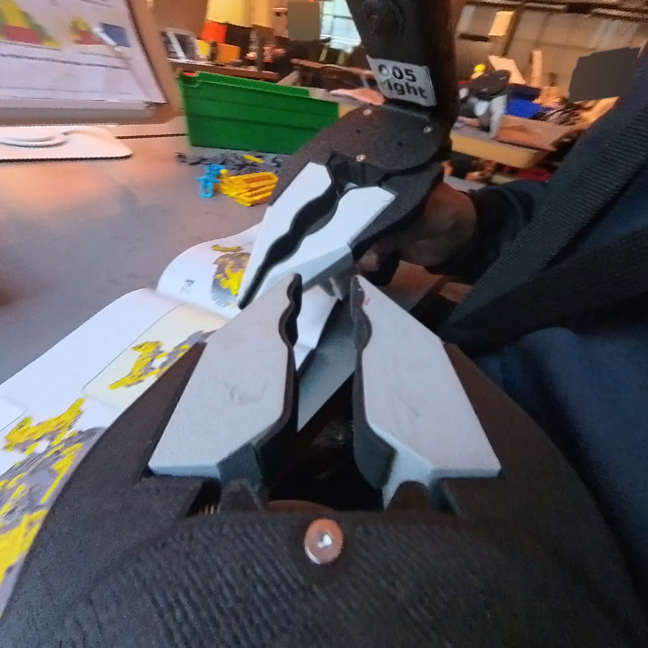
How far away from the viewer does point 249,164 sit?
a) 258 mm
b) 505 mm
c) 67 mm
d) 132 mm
b
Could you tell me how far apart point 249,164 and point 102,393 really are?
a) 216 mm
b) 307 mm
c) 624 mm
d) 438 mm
d
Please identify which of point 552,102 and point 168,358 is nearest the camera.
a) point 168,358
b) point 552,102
a
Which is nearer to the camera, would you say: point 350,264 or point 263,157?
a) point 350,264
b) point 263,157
a
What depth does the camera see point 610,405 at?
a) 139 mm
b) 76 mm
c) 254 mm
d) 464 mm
a
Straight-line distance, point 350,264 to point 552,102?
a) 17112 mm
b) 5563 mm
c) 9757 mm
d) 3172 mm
d
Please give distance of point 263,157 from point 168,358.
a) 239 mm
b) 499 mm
b
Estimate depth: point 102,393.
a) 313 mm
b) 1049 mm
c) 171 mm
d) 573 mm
c
